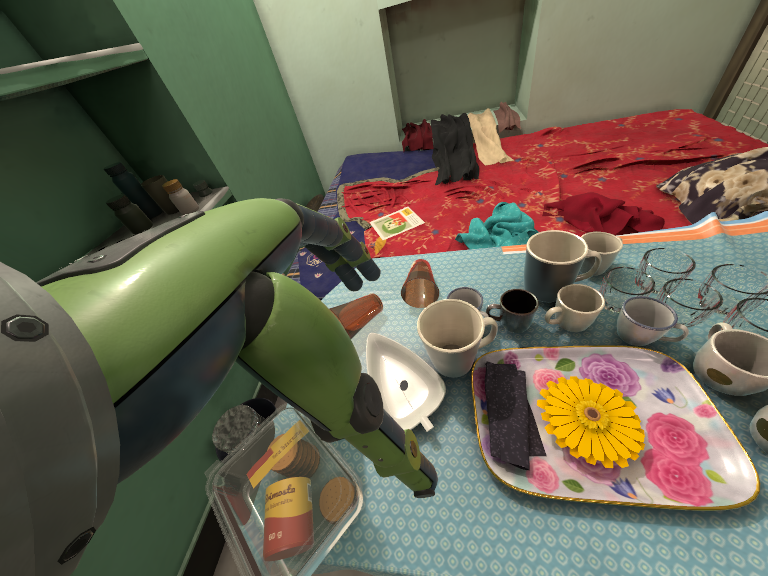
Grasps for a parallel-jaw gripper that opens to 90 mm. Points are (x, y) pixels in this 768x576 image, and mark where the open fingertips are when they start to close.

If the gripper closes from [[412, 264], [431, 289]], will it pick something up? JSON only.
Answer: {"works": false, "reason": "finger_hits_object"}

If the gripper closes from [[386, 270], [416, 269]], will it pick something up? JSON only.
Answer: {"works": false, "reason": "finger_hits_object"}

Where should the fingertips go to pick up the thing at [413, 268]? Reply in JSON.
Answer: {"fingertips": [[404, 278], [437, 276]]}

